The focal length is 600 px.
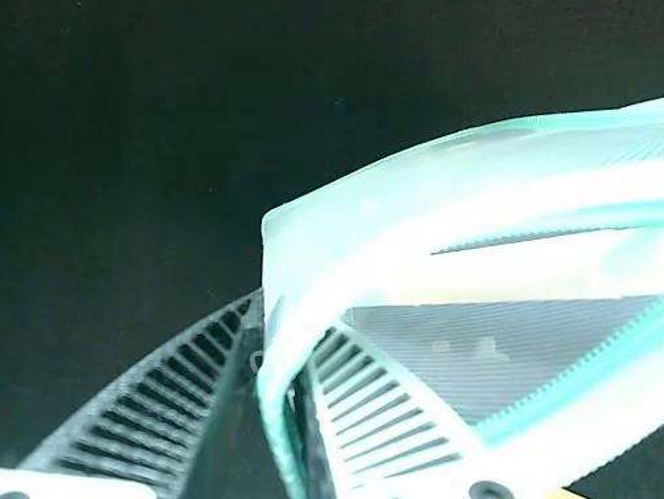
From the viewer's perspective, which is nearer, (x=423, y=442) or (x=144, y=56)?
(x=423, y=442)

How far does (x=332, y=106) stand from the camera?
0.33 metres

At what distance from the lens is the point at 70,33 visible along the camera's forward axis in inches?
13.35

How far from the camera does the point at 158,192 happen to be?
320 mm

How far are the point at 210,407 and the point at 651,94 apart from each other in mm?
317

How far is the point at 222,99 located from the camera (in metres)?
0.33

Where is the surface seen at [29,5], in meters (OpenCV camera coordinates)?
(-0.176, -0.142, 0.342)

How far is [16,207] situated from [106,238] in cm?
5.1

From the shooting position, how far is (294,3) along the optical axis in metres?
0.34

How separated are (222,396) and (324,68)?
0.897 feet

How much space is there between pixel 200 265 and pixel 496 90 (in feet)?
0.60

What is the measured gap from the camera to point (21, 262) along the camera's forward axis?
0.31 meters

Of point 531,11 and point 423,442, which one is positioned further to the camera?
point 531,11

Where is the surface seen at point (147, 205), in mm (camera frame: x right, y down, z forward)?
(-99, -23, 319)

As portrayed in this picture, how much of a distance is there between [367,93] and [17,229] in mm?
201

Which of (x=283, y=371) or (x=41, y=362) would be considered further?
(x=41, y=362)

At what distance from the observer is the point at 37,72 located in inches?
13.16

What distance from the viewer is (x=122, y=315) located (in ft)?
1.01

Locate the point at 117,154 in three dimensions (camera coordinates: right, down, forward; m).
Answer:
(-0.118, -0.052, 0.324)

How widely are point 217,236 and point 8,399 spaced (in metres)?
0.13

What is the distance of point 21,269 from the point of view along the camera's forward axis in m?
0.31
